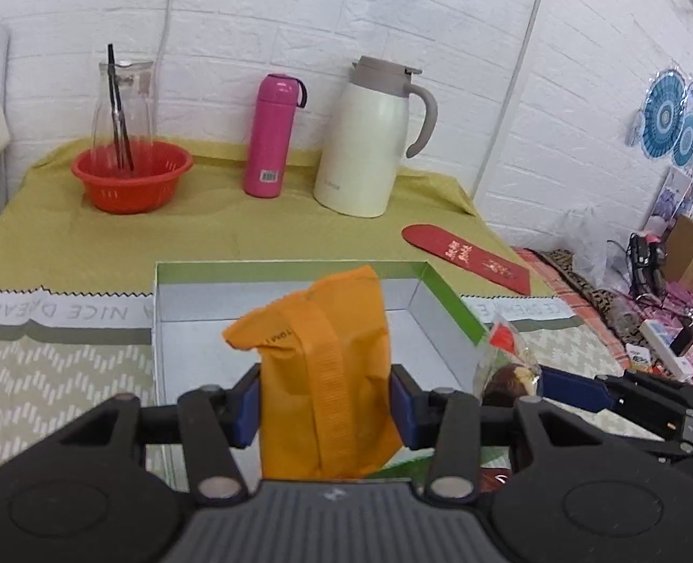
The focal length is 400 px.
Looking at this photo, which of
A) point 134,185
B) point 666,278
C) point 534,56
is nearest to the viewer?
point 134,185

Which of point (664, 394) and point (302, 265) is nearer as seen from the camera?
point (664, 394)

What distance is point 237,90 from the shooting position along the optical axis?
1.900 ft

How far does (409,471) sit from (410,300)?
249mm

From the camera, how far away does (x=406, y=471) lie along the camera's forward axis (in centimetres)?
21.7

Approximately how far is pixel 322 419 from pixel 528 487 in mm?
88

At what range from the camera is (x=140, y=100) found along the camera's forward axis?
44.1 centimetres

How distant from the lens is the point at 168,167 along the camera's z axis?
1.802ft

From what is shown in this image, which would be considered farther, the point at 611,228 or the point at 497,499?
the point at 611,228

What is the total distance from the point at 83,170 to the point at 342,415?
1.733 ft

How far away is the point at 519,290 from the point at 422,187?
30.1cm

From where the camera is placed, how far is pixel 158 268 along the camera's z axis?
30.8 centimetres

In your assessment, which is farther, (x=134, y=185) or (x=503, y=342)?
(x=134, y=185)

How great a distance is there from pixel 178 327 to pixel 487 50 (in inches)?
28.50

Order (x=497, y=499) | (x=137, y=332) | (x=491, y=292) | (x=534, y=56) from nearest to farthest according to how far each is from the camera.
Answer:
(x=497, y=499) → (x=137, y=332) → (x=491, y=292) → (x=534, y=56)

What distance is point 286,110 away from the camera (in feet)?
1.826

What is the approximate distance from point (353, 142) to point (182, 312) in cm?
38.2

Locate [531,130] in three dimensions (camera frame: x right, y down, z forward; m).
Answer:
(0.421, -0.339, 0.783)

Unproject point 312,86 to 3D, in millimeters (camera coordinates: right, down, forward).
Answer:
(-57, -330, 613)

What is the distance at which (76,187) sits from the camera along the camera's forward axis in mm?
501

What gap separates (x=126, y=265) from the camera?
39.8cm

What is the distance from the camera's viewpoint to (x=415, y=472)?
223 millimetres

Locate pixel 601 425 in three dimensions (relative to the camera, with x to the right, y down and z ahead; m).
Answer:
(0.293, 0.165, 0.365)
